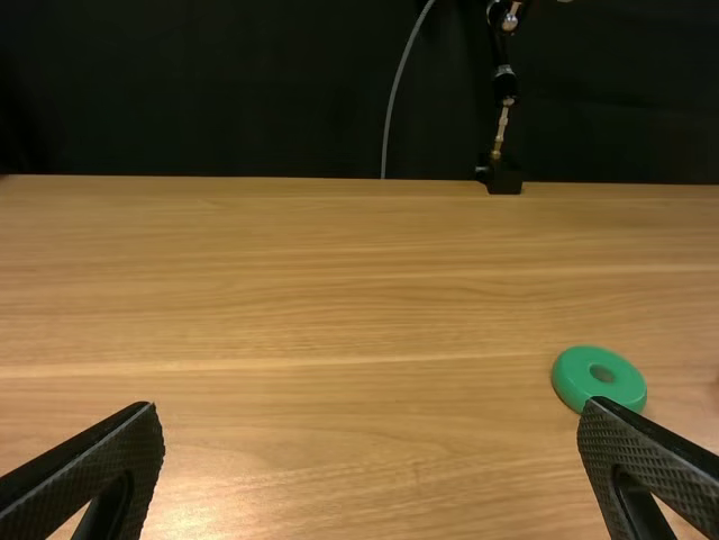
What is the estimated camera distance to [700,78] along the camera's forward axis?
0.68m

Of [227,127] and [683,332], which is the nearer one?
[683,332]

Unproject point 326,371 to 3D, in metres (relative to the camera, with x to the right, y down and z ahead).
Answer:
(-0.025, 0.071, 0.301)

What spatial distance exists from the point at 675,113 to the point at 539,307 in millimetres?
561

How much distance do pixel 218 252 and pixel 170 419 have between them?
19.4 cm

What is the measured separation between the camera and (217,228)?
461mm

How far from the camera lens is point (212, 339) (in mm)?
321

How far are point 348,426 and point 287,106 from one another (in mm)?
496

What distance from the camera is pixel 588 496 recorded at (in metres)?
0.23

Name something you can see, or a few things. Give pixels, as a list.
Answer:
- dark green ring (575,379)

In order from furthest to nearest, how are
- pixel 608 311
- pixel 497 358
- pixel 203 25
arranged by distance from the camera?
1. pixel 203 25
2. pixel 608 311
3. pixel 497 358

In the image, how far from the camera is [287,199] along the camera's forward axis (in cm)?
53.2

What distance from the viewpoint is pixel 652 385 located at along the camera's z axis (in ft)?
1.01

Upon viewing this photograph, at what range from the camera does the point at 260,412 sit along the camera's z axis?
269 millimetres

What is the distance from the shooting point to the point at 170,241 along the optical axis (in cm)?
43.5

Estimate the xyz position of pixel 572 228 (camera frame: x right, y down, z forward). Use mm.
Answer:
(247, -46, 516)

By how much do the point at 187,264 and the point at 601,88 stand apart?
2.169 feet

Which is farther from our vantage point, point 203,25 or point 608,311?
point 203,25
